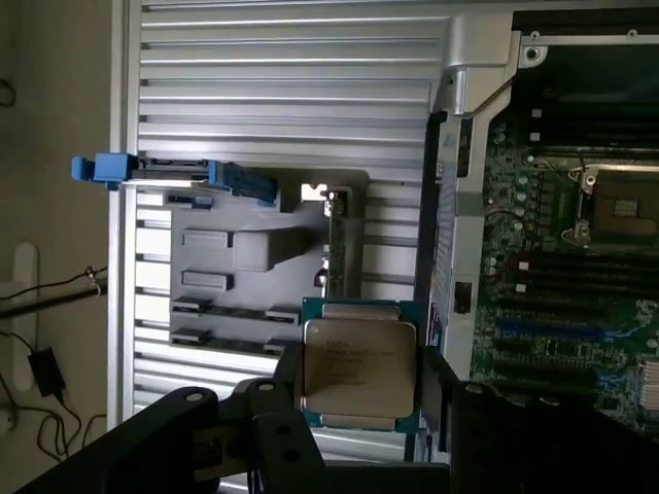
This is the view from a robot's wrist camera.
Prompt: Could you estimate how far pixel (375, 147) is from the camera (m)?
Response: 0.413 m, roughly.

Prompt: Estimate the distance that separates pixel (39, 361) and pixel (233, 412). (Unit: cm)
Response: I get 178.1 cm.

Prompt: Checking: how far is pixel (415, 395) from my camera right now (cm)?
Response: Somewhere near 14.1 cm.

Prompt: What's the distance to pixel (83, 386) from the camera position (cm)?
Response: I'd say 149.2 cm.

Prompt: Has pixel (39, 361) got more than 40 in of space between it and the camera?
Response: yes

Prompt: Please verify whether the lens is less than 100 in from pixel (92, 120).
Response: yes

